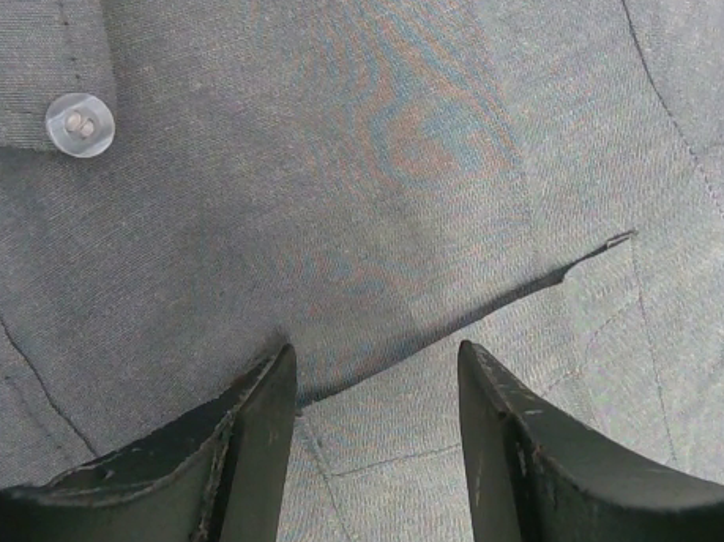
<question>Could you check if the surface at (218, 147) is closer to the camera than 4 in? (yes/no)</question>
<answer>no</answer>
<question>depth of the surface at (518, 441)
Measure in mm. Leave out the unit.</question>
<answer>89</answer>
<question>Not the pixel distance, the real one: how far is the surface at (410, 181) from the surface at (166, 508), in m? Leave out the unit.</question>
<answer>0.111</answer>
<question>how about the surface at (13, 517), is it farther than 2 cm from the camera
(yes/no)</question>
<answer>yes</answer>
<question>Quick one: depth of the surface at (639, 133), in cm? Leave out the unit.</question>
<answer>18.5</answer>
